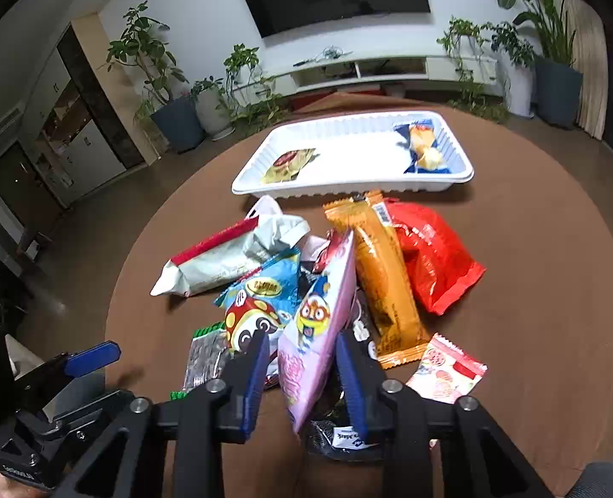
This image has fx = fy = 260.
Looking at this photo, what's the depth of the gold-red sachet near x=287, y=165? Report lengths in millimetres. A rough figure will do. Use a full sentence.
Relative to the camera, the gold-red sachet near x=287, y=165 sits at a depth of 362 mm.
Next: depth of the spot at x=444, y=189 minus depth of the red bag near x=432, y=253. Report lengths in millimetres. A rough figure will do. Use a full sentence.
Measured from the camera, the spot at x=444, y=189 sits behind the red bag near x=432, y=253 by 115 mm.
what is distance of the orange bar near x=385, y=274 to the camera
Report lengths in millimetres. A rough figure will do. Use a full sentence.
The camera is separated from the orange bar near x=385, y=274 by 153 mm.
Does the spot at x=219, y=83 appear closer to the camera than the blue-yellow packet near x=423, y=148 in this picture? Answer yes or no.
no
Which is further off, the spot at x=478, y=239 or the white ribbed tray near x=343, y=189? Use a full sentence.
Of the spot at x=478, y=239 and the white ribbed tray near x=343, y=189, the one farther from the camera is the white ribbed tray near x=343, y=189.
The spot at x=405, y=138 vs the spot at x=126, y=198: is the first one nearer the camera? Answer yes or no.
yes
